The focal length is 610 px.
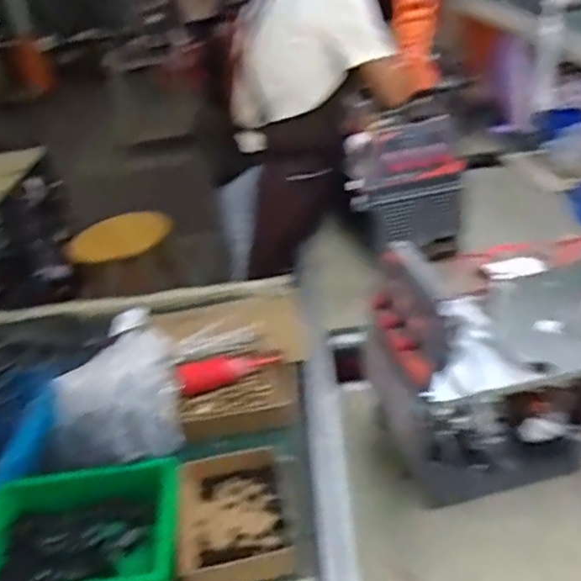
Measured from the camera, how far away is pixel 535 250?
851 mm

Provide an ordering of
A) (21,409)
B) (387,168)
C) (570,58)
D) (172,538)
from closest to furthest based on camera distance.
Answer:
(172,538) < (21,409) < (387,168) < (570,58)

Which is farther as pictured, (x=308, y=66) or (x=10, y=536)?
(x=308, y=66)

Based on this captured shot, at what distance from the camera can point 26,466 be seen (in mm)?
895

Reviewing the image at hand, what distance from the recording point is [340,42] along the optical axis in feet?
4.449

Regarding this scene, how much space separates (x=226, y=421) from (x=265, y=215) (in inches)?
25.43

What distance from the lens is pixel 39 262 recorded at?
266.1 centimetres

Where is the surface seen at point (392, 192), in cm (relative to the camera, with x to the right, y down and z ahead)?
(22.2, -21.3, 131.7)

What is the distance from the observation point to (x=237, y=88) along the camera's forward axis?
148.5 centimetres

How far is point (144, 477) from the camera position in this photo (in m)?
0.838

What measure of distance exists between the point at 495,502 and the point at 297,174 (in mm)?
858

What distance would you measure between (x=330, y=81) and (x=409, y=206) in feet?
1.210

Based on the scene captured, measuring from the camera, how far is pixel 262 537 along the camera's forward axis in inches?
30.77

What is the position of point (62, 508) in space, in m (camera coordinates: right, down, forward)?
(-0.309, 0.294, 0.829)

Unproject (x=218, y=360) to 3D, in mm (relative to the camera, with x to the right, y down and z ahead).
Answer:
(-121, 116, 1018)

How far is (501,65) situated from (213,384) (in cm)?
167.3

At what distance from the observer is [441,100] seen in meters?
2.150

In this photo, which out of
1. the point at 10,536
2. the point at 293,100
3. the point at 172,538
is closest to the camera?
the point at 172,538

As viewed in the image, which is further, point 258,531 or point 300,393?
point 300,393

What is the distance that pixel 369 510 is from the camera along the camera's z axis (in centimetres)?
81.2

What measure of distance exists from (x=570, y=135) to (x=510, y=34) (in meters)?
0.495

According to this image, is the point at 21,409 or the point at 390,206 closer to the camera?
the point at 21,409

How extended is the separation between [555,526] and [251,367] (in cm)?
48.8
